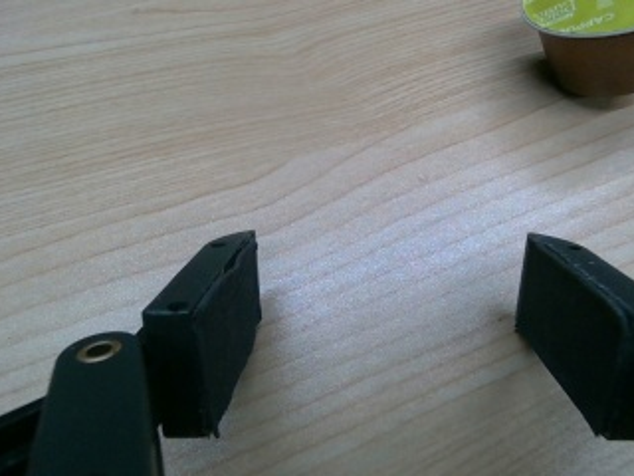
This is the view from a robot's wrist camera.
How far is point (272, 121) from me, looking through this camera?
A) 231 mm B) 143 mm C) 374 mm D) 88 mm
B) 143 mm
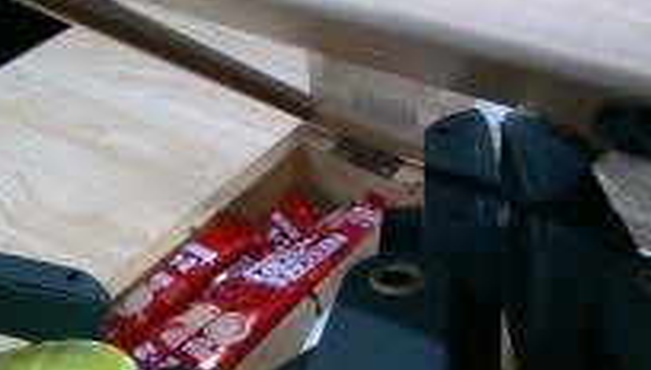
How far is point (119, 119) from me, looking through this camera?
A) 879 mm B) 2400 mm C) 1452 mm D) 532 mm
D) 532 mm
